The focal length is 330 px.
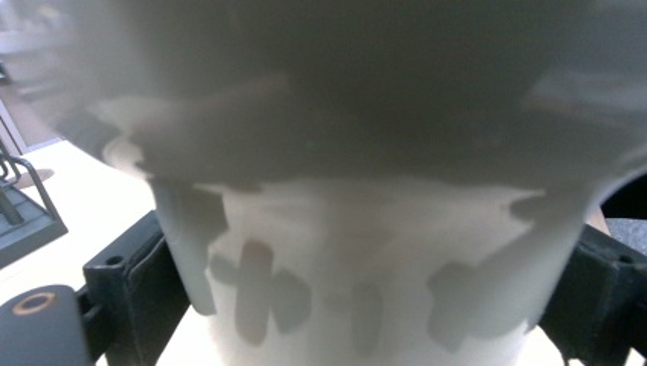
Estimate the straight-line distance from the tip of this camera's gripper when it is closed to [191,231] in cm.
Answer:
6.4

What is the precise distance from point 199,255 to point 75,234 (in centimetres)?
26.0

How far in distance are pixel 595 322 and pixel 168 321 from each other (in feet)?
0.301

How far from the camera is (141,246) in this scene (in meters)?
0.068

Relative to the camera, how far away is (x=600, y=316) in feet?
0.215

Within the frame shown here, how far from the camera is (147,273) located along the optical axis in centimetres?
6.8

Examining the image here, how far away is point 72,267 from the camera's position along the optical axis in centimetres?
22.3

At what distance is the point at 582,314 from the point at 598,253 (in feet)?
0.046

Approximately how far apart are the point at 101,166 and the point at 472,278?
1.360 feet

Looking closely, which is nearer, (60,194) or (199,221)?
(199,221)

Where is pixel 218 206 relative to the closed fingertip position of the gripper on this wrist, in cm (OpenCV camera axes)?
(-2.7, -0.3, -5.9)

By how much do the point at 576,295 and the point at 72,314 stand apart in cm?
9.7

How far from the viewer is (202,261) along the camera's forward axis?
0.062 m

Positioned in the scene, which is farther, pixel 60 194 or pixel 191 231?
pixel 60 194

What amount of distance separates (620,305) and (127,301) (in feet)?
0.315

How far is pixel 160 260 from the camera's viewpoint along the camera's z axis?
0.235 ft

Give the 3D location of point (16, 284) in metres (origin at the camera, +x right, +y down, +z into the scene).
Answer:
(-0.199, 0.067, 0.214)

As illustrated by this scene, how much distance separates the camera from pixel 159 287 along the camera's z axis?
7.2cm

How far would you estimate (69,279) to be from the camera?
0.702ft

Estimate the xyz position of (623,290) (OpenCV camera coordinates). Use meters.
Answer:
(0.058, 0.021, 0.063)

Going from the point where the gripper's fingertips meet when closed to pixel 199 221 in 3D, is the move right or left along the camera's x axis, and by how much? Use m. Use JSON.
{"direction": "left", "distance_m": 0.032}

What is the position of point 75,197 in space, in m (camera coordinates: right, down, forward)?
(-0.232, 0.014, 0.308)

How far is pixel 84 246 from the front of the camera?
243 mm

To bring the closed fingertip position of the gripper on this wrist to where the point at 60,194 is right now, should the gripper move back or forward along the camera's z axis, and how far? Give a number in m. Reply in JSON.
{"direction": "forward", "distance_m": 0.204}
